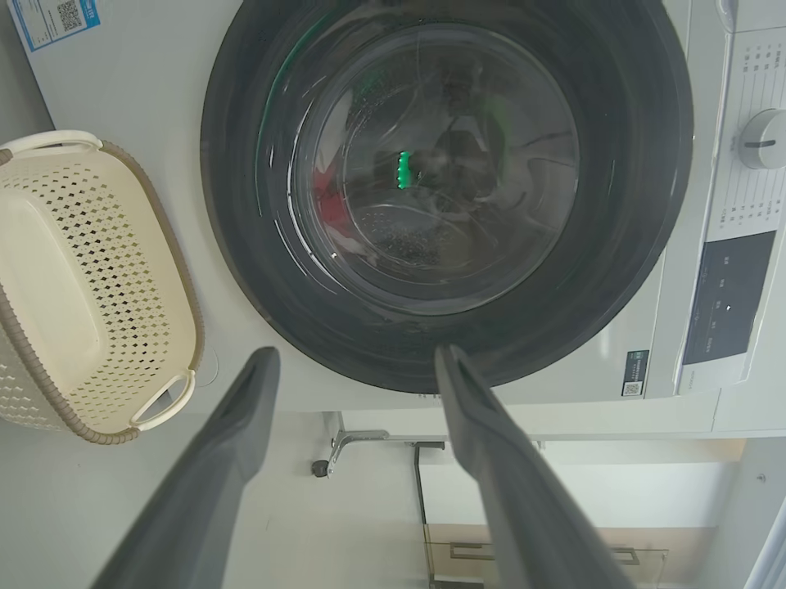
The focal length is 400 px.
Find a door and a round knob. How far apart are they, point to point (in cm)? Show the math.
Door: at (644, 164), depth ≈ 35.1 cm
Round knob: at (771, 138), depth ≈ 34.0 cm
Gap in the image plane ≈ 11.8 cm
Depth gap = 35.1 − 34.0 = 1.1 cm
Distance = √(gap in the image plane² + depth gap²) = √(11.8² + 1.1²) = 11.9 cm
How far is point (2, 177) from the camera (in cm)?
35.9
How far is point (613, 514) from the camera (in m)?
2.922
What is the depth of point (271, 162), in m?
0.416
